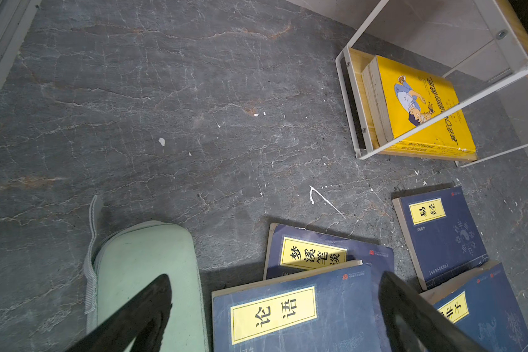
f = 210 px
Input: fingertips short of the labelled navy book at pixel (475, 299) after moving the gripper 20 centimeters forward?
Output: no
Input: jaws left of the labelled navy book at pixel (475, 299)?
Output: yes
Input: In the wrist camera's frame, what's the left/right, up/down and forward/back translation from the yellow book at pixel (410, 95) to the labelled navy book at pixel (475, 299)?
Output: right: 6.3 centimeters / down: 30.1 centimeters / back: 5.0 centimeters
